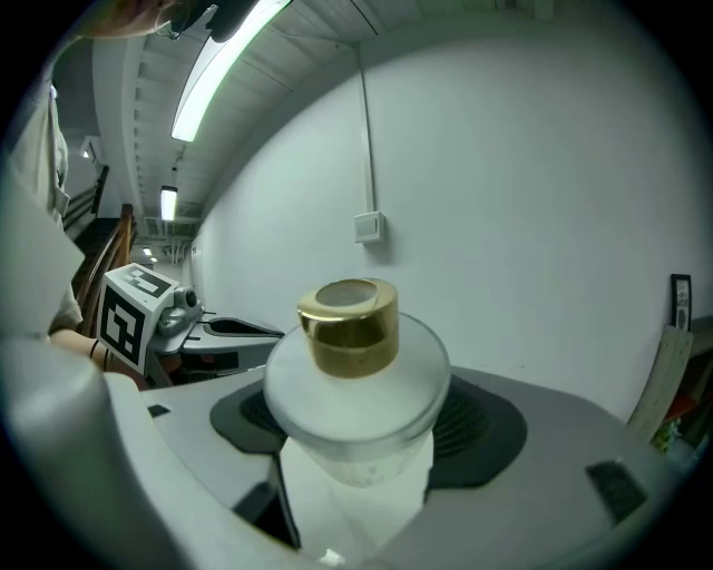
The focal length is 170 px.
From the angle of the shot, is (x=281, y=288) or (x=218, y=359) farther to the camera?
(x=281, y=288)

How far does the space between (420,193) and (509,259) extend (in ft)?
0.981

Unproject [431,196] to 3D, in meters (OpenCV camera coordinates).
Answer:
(0.206, -0.244, 0.421)

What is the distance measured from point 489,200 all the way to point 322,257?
579mm

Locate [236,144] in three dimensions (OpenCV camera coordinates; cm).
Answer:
(-120.9, -138.6, 116.5)

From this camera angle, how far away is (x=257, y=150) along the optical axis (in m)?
0.956

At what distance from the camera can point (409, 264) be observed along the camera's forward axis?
18.64 inches

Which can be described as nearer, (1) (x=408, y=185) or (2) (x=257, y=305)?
(1) (x=408, y=185)

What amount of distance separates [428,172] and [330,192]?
14.51 inches

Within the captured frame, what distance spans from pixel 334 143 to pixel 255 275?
0.869 meters

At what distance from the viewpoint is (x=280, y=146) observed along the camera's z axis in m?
0.796

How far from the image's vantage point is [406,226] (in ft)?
1.540

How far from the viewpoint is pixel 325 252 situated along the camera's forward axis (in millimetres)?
639

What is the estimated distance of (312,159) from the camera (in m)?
0.653

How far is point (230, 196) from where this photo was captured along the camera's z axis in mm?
1263

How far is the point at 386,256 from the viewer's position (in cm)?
51.0

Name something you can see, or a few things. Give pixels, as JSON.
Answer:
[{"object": "gold-capped small bottle", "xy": [354, 383]}]

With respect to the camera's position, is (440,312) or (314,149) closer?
(440,312)
